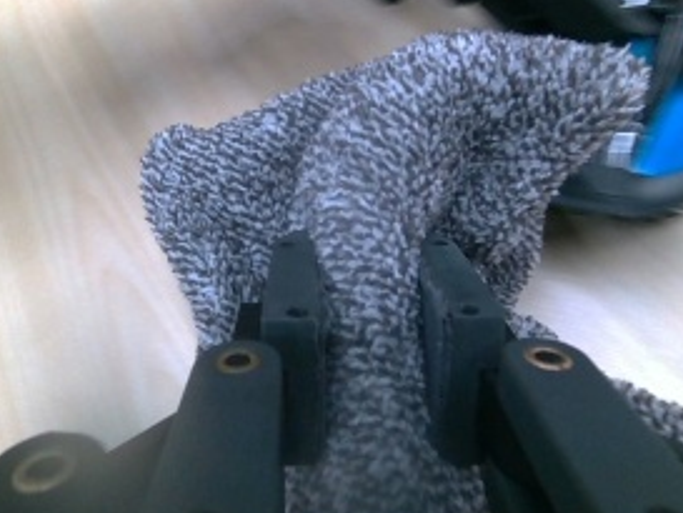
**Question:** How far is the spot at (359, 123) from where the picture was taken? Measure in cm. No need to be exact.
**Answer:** 9

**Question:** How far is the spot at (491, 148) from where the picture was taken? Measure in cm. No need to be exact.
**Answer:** 10

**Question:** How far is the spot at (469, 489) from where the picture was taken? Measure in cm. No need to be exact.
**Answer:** 8

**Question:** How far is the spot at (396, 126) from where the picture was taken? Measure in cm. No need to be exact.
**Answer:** 9

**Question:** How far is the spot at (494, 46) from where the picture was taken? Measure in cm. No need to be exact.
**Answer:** 9

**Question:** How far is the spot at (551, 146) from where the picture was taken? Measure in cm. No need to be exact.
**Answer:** 9

